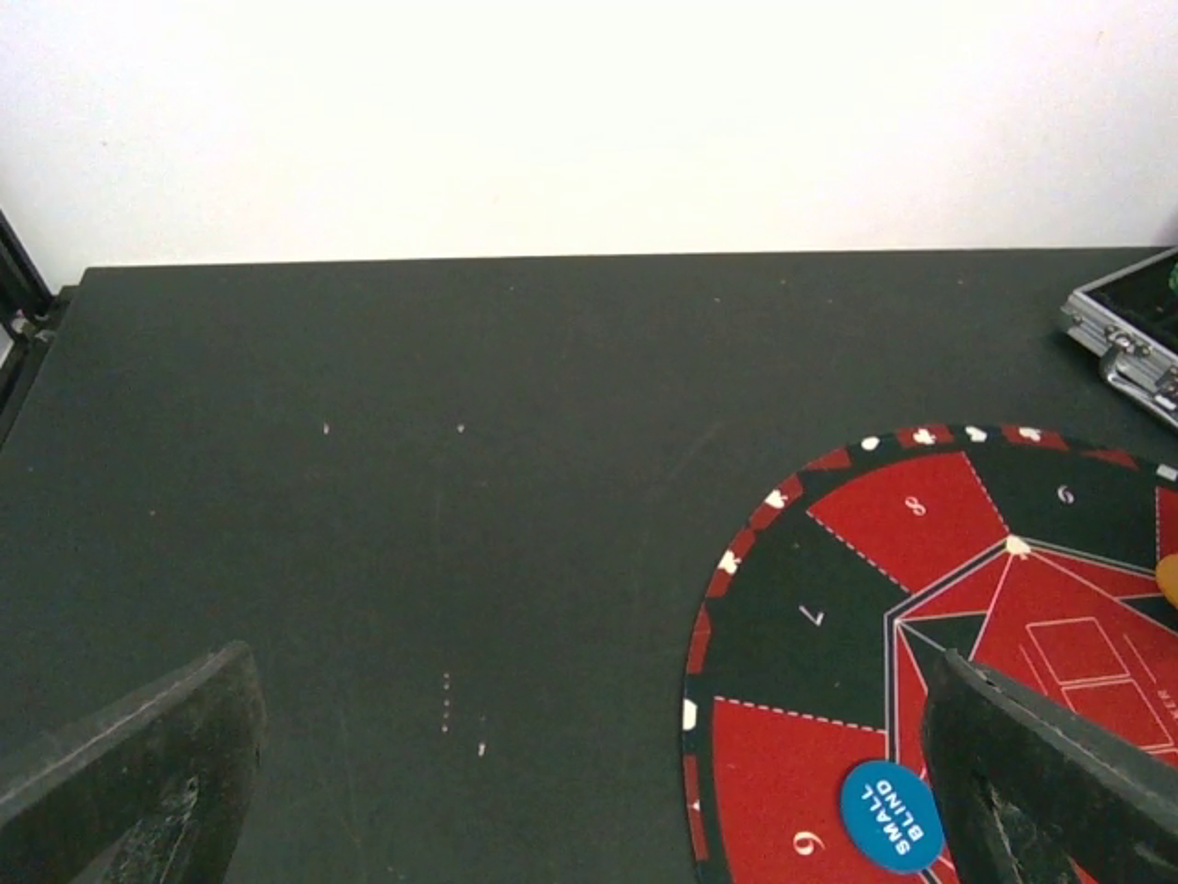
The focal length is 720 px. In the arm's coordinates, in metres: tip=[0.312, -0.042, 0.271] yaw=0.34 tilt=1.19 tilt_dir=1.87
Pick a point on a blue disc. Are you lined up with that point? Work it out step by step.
Blue disc: at (886, 802)
Going straight down, the gripper lands: below the picture
Error right in the picture ~ 0.160 m
Error up in the picture ~ 0.066 m
Picture right, in the arm's axes = (cos(yaw), sin(yaw)) = (cos(0.34), sin(0.34)) = (0.943, 0.333)
Picture up, in the arm's axes = (-sin(yaw), cos(yaw)) = (-0.333, 0.943)
Move = error right * picture right + error up * picture up = 0.160 * (0.943, 0.333) + 0.066 * (-0.333, 0.943) = (0.129, 0.116) m
New position = tip + move = (0.312, -0.042) + (0.129, 0.116) = (0.441, 0.074) m
Length of the move = sqrt(0.129**2 + 0.116**2) = 0.173 m
Lined up (within 0.02 m)? 0.173 >= 0.02, so no
